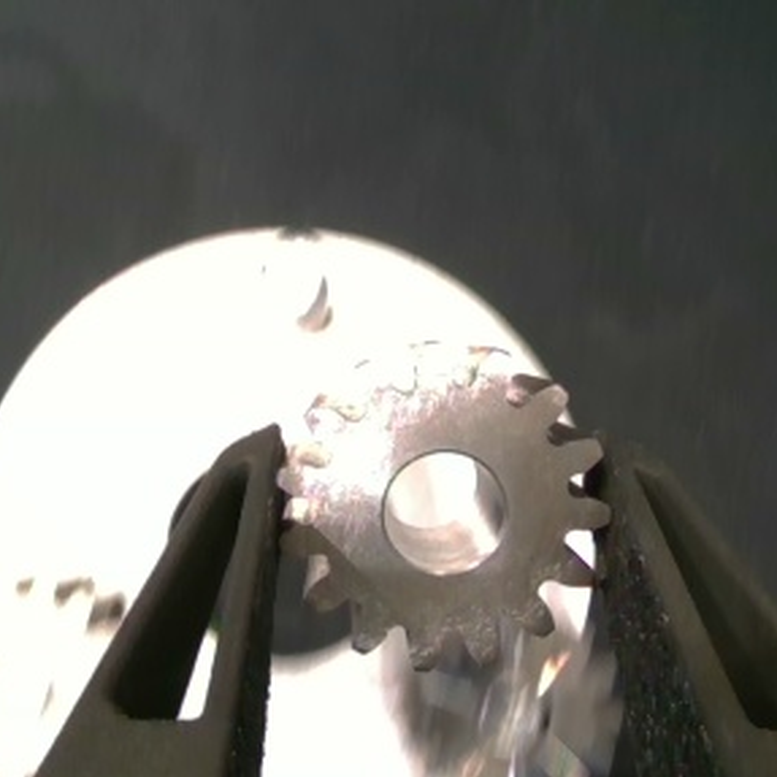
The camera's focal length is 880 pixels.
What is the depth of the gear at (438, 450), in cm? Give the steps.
Real size: about 3.8 cm
Edge pixels: (429, 344), (457, 646)
Size in the image = sqrt((457 - 429)^2 + (646 - 344)^2) = 303 px
Depth = focal length * real size / size in the image = 880 * 3.8 / 303 = 11.0 cm
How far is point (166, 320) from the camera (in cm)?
18.2
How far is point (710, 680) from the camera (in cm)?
8.3
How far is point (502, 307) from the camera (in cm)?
20.4
